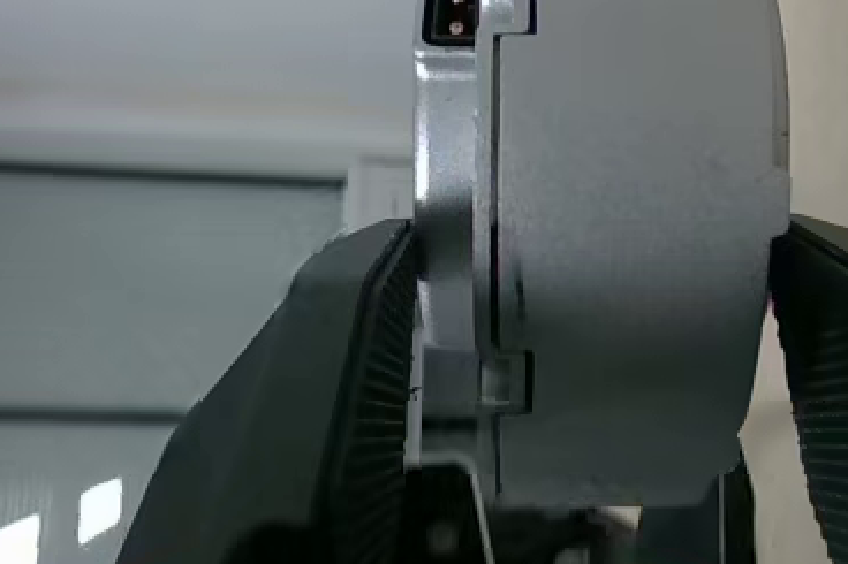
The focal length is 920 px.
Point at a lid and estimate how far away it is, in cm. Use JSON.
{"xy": [644, 120], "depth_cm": 9.1}
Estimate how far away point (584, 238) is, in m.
0.089
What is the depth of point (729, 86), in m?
0.092
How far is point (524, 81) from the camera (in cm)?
9.1
